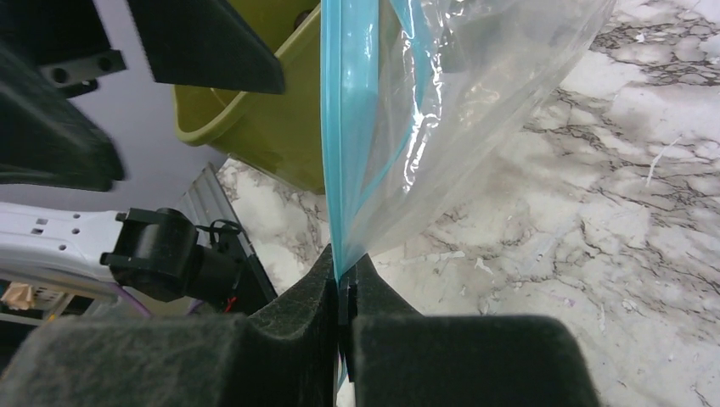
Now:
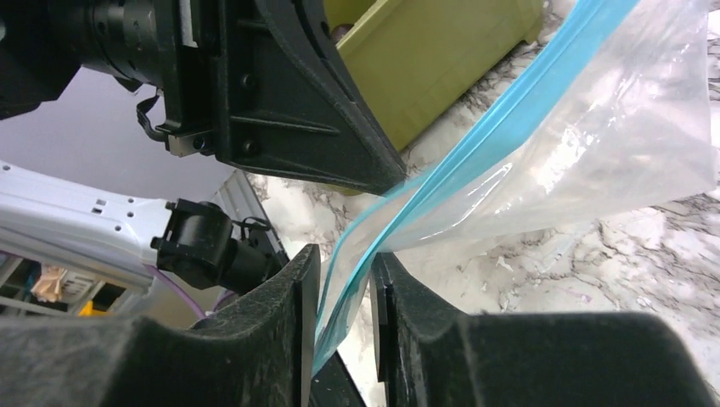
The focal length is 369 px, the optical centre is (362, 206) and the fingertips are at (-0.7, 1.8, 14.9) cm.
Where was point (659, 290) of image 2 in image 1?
[645, 292]
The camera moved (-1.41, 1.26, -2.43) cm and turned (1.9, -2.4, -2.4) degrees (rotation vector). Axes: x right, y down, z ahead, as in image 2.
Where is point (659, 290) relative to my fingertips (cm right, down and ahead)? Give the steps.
In image 1: (645, 292)
Lens distortion: small
Corrected for the turn = (645, 292) rotated by (-1.9, 2.4, 2.4) degrees = (669, 321)
Disparity in y = 321 - 290 = 31 px
Pixels from centre = 321 - 206 = 115 px
Depth = (focal length × move down - pixels from centre × move ahead) / disparity = (369 × 1.26 - 115 × (-2.43)) / 31 = (464.94 - (-279.45)) / 31 = 744.39 / 31 = 24.0 cm
Right of the camera ≈ 19.6 cm
Down from the camera ≈ 5.6 cm
From the fingertips = (right, down, depth) - fingertips = (19.6, 5.6, 24.0) - (-0.7, 1.8, 14.9) = (20.3, 3.8, 9.1) cm
Would the fingertips close on that exact spot? no
